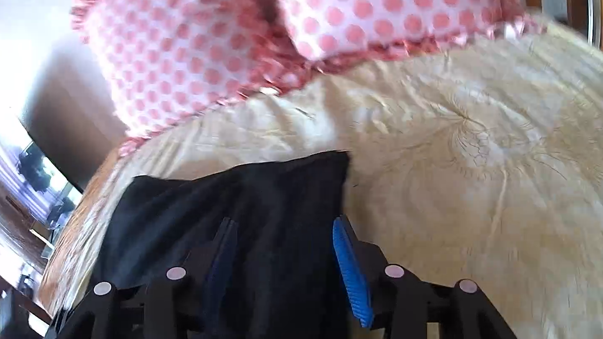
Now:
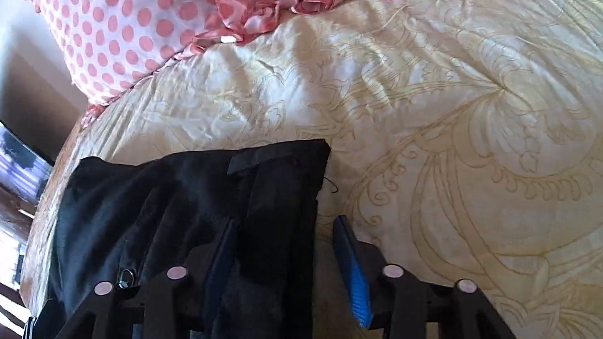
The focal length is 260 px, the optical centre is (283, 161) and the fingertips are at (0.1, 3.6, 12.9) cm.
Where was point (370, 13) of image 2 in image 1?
[377, 73]
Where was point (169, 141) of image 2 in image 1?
[224, 164]
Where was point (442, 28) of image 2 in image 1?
[428, 82]
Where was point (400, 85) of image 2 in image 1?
[396, 123]
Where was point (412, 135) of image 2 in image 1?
[402, 153]
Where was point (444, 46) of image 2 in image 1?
[427, 95]
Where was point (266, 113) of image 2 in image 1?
[305, 144]
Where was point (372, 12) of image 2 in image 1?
[378, 72]
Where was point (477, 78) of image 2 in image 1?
[448, 114]
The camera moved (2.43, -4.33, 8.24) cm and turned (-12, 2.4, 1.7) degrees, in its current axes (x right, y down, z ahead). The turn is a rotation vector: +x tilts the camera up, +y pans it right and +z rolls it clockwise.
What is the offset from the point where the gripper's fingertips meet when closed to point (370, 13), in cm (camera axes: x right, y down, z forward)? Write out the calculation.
Same point in image 1: (377, 73)
Lens distortion: too large to triangulate
Depth by eye ≈ 23.0 cm
Right of the camera ≈ 9.1 cm
Down from the camera ≈ -15.5 cm
Offset = (right, down, depth) − fingertips = (9.1, -15.5, 23.0) − (0.1, 3.6, 12.9) = (9.0, -19.1, 10.1) cm
Is that point where the fingertips would close? no
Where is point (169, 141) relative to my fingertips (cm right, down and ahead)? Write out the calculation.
Same point in image 1: (224, 164)
Lens distortion: too large to triangulate
Depth by eye ≈ 24.5 cm
Right of the camera ≈ -11.6 cm
Down from the camera ≈ -2.0 cm
Offset = (right, down, depth) − fingertips = (-11.6, -2.0, 24.5) − (0.1, 3.6, 12.9) = (-11.7, -5.6, 11.6) cm
Is that point where the fingertips would close? no
